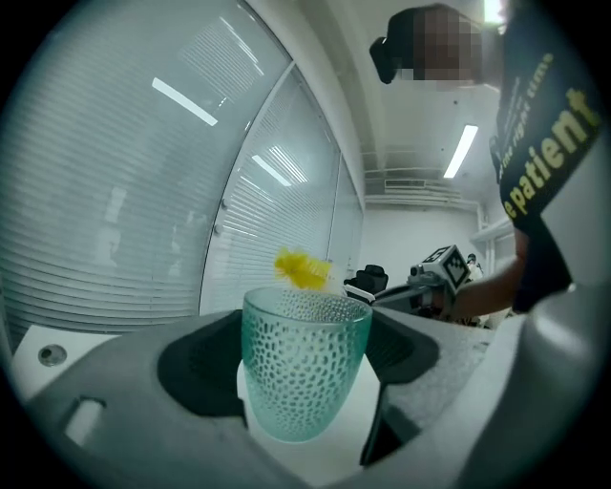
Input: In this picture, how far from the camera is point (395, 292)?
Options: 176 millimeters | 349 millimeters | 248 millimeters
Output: 248 millimeters
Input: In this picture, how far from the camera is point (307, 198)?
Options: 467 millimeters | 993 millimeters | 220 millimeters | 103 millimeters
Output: 993 millimeters
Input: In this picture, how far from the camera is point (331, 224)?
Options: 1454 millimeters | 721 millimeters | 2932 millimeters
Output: 1454 millimeters
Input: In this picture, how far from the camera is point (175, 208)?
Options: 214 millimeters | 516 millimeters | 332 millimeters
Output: 332 millimeters
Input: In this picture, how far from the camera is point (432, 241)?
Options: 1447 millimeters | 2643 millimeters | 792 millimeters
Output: 2643 millimeters
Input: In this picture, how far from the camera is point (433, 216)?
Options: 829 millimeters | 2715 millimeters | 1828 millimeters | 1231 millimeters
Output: 2715 millimeters
